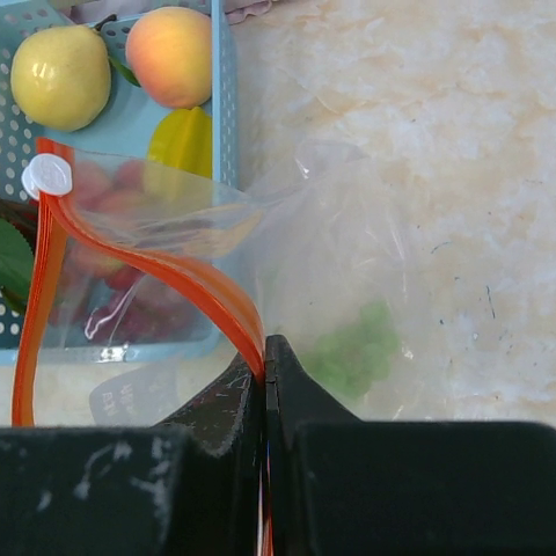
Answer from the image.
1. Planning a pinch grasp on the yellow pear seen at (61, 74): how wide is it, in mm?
78 mm
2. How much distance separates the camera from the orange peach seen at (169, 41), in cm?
33.4 cm
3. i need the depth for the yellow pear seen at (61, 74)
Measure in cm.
36.0 cm
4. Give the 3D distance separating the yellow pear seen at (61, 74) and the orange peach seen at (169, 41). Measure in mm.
97 mm
